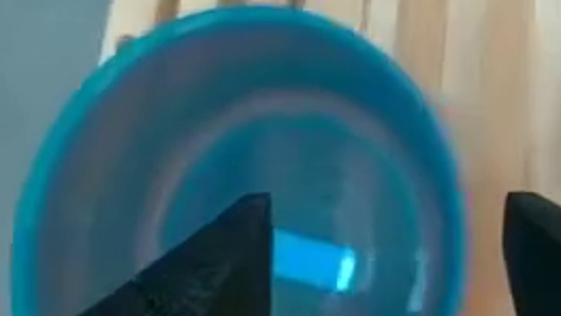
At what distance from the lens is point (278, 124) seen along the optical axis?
21.1 centimetres

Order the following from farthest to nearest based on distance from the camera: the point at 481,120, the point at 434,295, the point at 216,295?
1. the point at 481,120
2. the point at 434,295
3. the point at 216,295

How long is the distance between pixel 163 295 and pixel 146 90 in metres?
0.129

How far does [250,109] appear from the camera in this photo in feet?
0.687

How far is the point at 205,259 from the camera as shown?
0.268ft

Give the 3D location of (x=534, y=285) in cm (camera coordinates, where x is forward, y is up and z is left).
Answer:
(9.2, -1.7, -3.4)

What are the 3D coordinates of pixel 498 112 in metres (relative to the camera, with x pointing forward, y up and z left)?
(0.223, 0.015, -0.072)

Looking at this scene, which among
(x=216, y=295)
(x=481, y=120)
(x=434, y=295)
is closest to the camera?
(x=216, y=295)

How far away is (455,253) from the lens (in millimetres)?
175

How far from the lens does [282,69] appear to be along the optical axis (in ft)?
0.660

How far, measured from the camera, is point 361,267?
20.2cm

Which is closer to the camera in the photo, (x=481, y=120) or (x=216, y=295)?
(x=216, y=295)

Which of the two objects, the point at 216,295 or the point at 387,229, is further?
the point at 387,229

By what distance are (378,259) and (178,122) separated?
71 millimetres

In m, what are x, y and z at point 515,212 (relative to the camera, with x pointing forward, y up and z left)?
(0.099, -0.008, -0.034)

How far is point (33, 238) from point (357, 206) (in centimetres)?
8.9

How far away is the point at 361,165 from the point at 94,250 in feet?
0.258

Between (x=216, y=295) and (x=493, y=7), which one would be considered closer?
(x=216, y=295)

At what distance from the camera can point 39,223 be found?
0.601 feet

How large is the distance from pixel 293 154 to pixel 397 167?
33 millimetres

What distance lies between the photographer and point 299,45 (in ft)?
0.638

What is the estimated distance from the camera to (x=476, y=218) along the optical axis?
220 millimetres

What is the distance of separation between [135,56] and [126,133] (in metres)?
0.023
